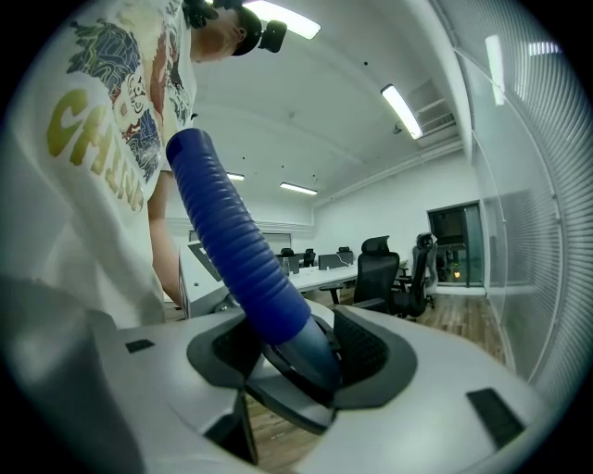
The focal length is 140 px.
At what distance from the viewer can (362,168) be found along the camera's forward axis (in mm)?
3890

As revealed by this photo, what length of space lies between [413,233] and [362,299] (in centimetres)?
269.3

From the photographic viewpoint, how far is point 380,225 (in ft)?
11.735

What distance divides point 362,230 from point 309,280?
311.3 centimetres

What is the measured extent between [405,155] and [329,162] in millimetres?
2058

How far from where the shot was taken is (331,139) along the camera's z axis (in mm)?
2830

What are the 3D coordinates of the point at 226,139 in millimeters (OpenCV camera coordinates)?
(-1650, -2190, 2532)

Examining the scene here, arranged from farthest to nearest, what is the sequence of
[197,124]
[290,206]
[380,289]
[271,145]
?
[290,206] → [271,145] → [197,124] → [380,289]

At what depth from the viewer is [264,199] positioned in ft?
15.664

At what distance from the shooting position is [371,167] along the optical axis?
367.3 centimetres

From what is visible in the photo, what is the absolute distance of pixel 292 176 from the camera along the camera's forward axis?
4189 mm

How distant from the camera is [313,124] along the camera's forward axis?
95.52 inches

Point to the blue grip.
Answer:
[236, 250]

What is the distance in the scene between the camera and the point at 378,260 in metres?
1.249

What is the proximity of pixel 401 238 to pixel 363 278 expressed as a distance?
8.485ft

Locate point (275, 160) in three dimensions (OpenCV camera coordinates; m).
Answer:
(-0.663, -2.060, 3.450)

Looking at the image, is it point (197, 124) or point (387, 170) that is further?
point (387, 170)

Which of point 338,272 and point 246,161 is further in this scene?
point 246,161
